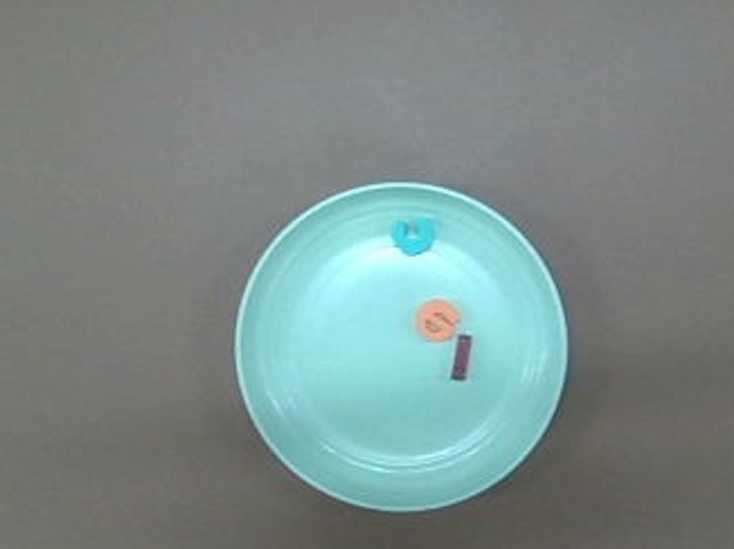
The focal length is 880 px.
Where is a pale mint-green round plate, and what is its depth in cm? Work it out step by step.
Position in the image: (356, 399)
Endpoints: (237, 346), (566, 346)
Apparent span = 566 - 237 = 329 px
Actual span ~ 19.6 cm
Depth = focal length * actual span / apparent span = 880 * 19.6 / 329 = 52.4 cm
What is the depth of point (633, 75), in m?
0.527
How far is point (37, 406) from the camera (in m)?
0.554
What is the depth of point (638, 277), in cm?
53.6
